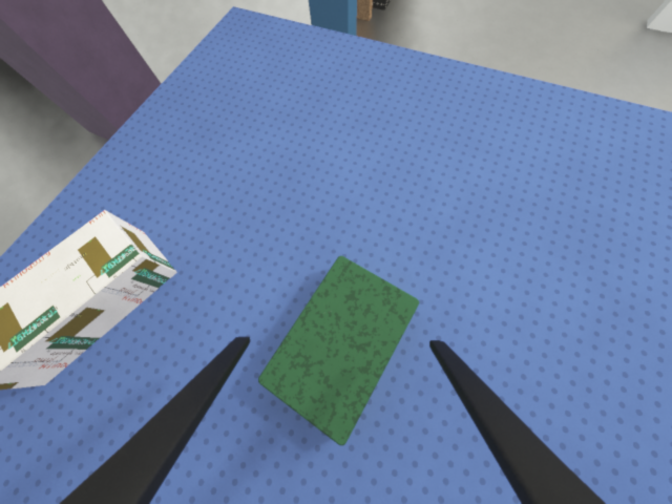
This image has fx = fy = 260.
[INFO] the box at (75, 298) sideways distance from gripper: left by 174 millimeters
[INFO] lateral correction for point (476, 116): right
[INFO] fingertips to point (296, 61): left by 51 millimeters, then up by 224 millimeters, then forward by 220 millimeters
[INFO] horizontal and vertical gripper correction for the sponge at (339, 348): right by 0 millimeters, then down by 24 millimeters
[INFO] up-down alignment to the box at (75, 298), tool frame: up by 5 millimeters
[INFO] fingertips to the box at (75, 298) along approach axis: 41 millimeters
